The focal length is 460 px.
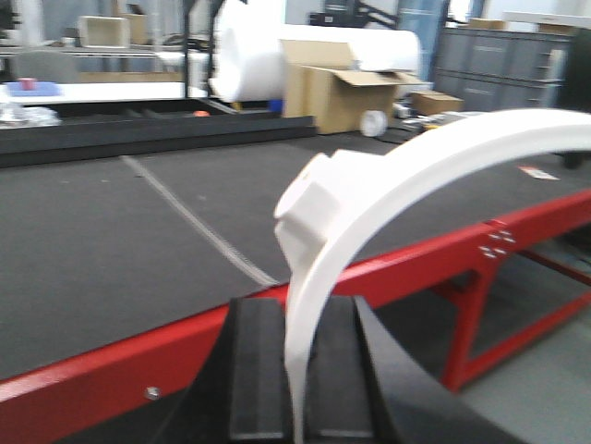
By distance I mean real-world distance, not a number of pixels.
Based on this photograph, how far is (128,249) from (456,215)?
79.9 centimetres

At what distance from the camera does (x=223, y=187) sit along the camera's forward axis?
1.197 m

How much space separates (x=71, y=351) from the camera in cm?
59.9

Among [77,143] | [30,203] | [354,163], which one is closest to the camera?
[354,163]

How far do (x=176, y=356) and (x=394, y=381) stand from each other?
0.623 m

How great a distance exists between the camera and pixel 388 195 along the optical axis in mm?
100

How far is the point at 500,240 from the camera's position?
1.197 metres

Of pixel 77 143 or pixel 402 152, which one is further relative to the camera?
pixel 77 143

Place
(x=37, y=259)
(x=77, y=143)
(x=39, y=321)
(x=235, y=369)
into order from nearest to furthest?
(x=235, y=369) < (x=39, y=321) < (x=37, y=259) < (x=77, y=143)

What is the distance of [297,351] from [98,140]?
4.532ft

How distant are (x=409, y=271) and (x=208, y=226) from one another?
17.08 inches

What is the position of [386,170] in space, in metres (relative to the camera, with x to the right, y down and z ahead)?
(0.021, -0.008, 0.105)

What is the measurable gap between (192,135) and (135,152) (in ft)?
0.621

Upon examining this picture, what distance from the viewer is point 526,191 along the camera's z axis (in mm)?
1490

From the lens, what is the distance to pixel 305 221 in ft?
0.352

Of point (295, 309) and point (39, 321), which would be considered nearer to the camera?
point (295, 309)

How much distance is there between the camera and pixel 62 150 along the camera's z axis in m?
1.272

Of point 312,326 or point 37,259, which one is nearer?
point 312,326

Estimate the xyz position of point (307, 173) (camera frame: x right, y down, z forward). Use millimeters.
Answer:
(3, -8, 110)

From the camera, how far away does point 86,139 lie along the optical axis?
4.307 ft

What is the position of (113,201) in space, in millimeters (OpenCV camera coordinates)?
(-416, -13, 1052)

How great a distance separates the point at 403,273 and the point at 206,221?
43.3cm

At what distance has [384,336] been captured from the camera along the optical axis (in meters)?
0.099
